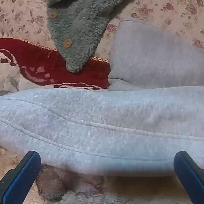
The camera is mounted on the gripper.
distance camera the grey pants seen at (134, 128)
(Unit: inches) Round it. 8 inches
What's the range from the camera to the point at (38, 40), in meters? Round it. 0.47 meters
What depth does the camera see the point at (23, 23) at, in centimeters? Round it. 48 centimeters
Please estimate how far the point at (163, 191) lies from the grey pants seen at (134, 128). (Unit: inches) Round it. 3 inches
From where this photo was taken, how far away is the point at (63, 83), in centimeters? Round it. 42 centimeters
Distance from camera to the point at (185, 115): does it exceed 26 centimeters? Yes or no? No
